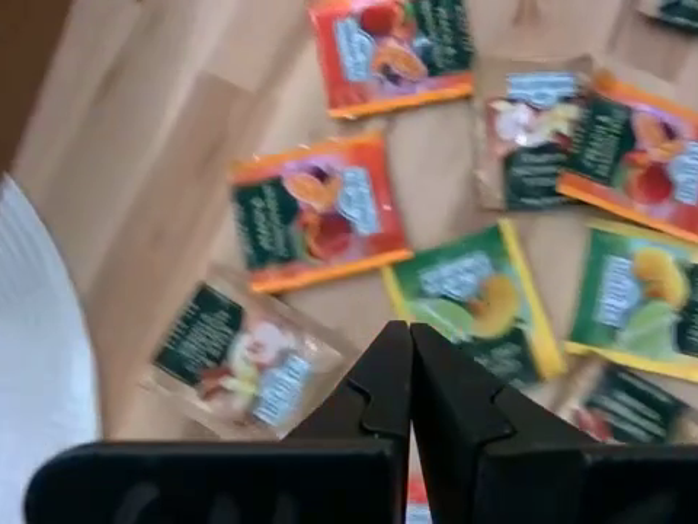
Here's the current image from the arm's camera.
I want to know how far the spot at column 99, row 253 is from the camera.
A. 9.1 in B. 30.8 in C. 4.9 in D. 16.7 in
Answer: A. 9.1 in
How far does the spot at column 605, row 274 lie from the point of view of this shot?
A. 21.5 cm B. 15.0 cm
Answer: A. 21.5 cm
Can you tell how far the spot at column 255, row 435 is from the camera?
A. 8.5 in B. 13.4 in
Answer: A. 8.5 in
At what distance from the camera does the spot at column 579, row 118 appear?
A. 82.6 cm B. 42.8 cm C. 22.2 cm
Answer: C. 22.2 cm
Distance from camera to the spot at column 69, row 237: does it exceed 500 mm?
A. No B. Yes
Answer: A. No
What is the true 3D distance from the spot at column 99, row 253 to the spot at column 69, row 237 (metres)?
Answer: 0.017 m
